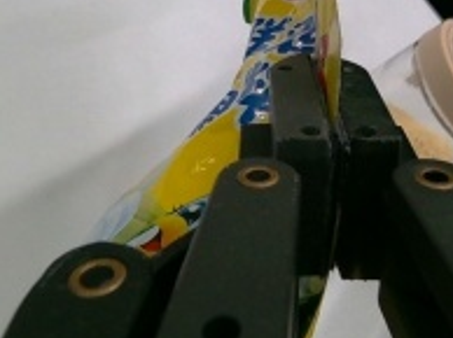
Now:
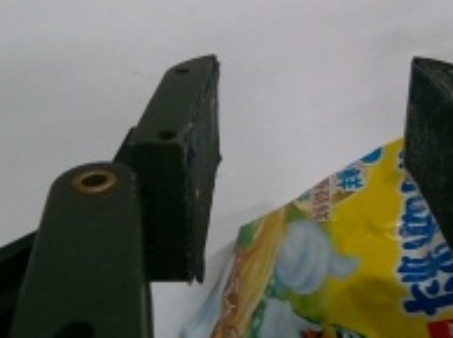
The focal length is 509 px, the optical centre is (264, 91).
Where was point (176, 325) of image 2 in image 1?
out of view
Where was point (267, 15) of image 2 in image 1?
[52, 51]
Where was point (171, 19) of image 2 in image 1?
out of view
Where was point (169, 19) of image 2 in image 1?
out of view
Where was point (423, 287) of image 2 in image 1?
out of view
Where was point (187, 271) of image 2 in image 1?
on the gripper
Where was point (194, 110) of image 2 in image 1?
on the gripper
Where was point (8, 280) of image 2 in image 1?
on the gripper
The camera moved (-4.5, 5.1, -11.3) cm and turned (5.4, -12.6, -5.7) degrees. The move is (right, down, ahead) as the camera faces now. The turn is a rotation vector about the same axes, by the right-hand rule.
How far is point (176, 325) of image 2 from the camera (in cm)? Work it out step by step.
In image 1: out of view, so can't triangulate
Depth ≈ 22.5 cm
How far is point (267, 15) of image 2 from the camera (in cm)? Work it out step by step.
In image 1: (52, 51)
Lens distortion: small
Corrected for the turn = (52, 51) rotated by (-5.4, 12.6, 5.7) degrees = (177, 86)
Disparity in x = 177 − 267 = -90 px
Pixels from centre = 177 − 264 = -87 px
Depth = (focal length × move right − pixels from centre × move ahead) ÷ disparity = (509 × (-4.5) − (-87) × (-11.3)) ÷ (-90) = (-2290.5 − 983.1) ÷ (-90) = -3273.6 ÷ (-90) = 36.4 cm
